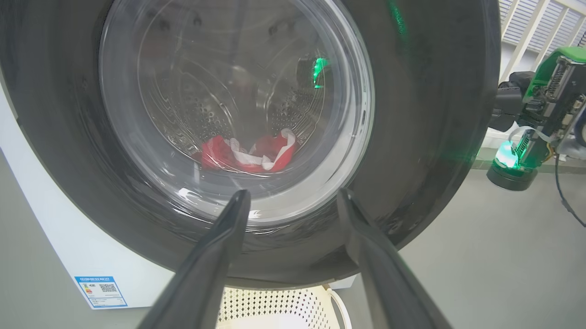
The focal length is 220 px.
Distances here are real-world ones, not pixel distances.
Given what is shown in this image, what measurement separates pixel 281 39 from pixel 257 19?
0.039 m

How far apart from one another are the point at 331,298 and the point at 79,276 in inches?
18.89

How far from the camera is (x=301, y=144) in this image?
391mm

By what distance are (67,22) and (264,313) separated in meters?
0.585

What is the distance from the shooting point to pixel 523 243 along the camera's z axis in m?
0.892

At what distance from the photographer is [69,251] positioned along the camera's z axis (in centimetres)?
36.0

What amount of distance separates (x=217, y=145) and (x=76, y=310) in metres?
0.498

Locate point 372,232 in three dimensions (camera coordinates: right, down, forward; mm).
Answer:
(26, 18, 72)

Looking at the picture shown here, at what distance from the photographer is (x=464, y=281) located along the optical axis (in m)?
0.691

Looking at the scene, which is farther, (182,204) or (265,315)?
(265,315)

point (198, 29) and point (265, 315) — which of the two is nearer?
point (198, 29)

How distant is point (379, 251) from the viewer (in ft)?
0.216

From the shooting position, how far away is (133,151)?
0.308 m

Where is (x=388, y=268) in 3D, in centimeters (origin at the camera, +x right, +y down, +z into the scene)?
(2.7, 2.6, 6.3)

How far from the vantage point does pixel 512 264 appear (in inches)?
30.64

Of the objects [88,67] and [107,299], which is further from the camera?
[107,299]

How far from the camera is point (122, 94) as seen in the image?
27.9 centimetres
